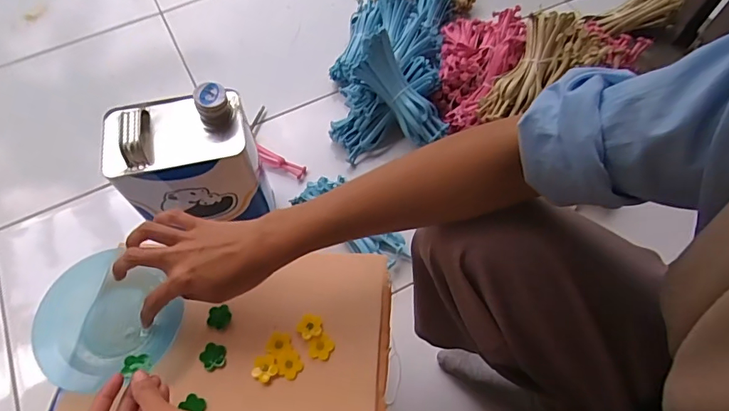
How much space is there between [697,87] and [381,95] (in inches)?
22.02

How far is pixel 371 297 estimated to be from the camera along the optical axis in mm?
435

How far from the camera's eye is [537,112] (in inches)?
11.75

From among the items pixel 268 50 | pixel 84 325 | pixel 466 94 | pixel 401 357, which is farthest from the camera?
pixel 268 50

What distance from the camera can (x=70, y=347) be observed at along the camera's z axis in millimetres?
405

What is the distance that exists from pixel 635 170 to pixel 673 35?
2.479ft

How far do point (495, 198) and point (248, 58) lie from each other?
841mm

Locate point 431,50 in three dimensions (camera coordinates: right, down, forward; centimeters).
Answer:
(11.5, -26.8, 80.5)

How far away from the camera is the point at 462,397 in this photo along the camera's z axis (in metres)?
0.622

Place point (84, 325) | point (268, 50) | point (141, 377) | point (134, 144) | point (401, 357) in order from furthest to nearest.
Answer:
point (268, 50)
point (401, 357)
point (134, 144)
point (84, 325)
point (141, 377)

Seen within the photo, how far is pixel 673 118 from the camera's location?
24.2 centimetres

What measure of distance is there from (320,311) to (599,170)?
267 millimetres

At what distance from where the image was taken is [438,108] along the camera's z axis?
80.2 centimetres

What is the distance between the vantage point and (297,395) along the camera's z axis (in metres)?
0.406

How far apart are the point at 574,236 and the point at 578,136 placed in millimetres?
110

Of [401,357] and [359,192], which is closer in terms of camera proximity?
[359,192]

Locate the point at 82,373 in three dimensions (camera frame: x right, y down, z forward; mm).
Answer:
(-246, 146, 395)

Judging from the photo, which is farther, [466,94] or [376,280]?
[466,94]

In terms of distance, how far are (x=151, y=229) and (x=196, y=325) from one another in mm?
101

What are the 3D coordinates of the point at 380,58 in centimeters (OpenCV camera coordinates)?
(2.5, -23.3, 73.4)

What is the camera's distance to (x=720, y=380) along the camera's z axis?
0.201 m

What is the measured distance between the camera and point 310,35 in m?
1.011

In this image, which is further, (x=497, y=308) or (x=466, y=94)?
(x=466, y=94)
